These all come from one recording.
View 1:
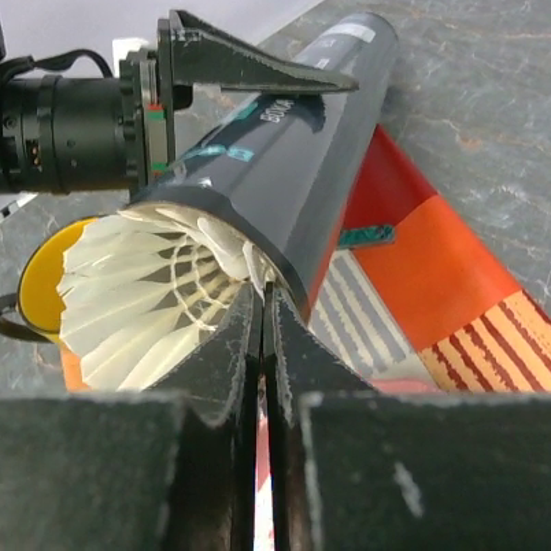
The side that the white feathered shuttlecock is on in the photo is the left.
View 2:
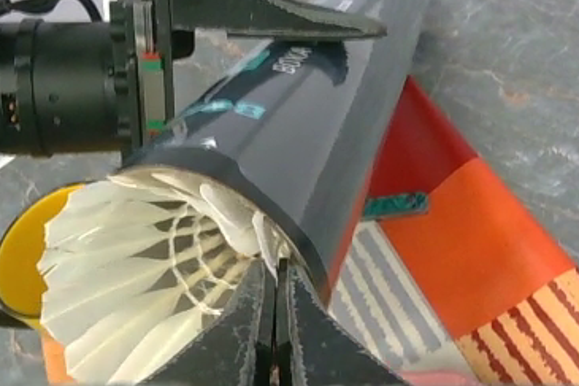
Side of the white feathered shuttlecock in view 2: left.
